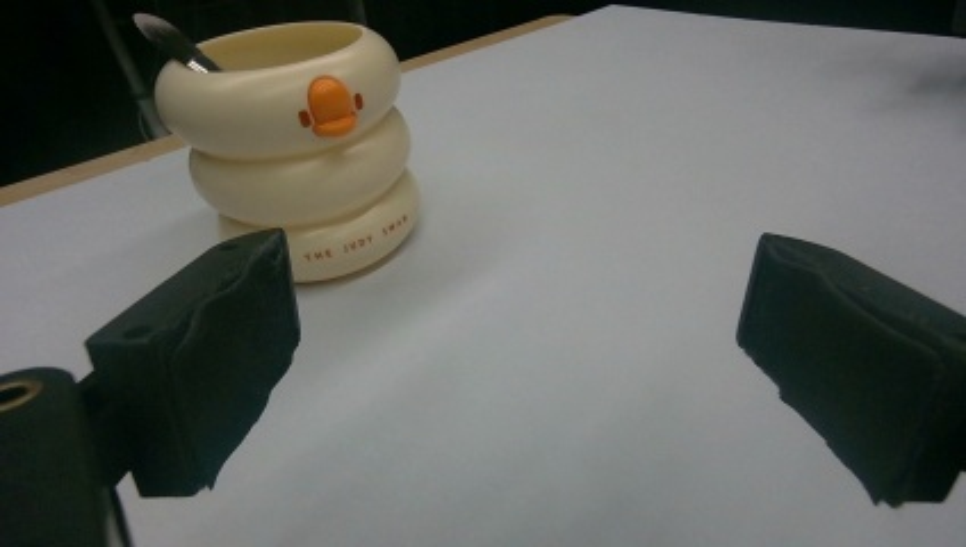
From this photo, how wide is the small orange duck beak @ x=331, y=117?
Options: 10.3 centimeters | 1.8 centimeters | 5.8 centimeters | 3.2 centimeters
1.8 centimeters

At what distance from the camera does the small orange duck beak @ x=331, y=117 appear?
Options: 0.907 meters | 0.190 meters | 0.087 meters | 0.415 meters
0.190 meters

